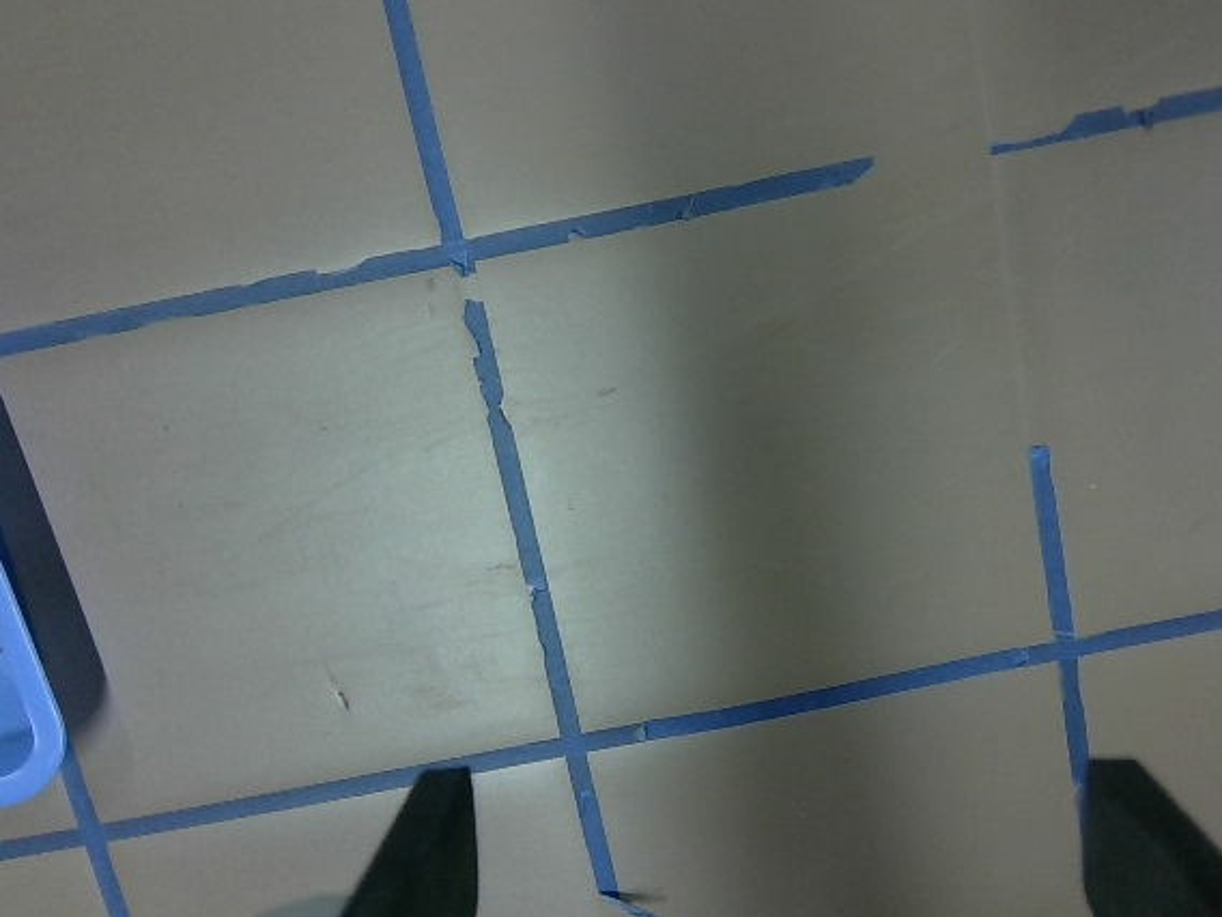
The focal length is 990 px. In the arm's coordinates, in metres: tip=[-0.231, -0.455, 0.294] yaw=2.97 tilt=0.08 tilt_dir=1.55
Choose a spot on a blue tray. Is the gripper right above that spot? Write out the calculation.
Blue tray: at (31, 722)
Going straight down, the gripper lands at: (713, 432)
Offset right in the picture ≈ -0.310 m
Offset up in the picture ≈ -0.123 m
Picture right, in the arm's axes = (cos(yaw), sin(yaw)) = (cos(2.97), sin(2.97)) = (-0.985, 0.171)
Picture up, in the arm's axes = (-sin(yaw), cos(yaw)) = (-0.171, -0.985)
Move = offset right * picture right + offset up * picture up = -0.310 * (-0.985, 0.171) + (-0.123) * (-0.171, -0.985) = (0.326, 0.068) m
Goal = tip + move = (-0.231, -0.455) + (0.326, 0.068) = (0.095, -0.387) m
Distance to move = sqrt(0.326^2 + 0.068^2) = 0.333 m
Lined up (within 0.02 m)? 0.333 >= 0.02, so no
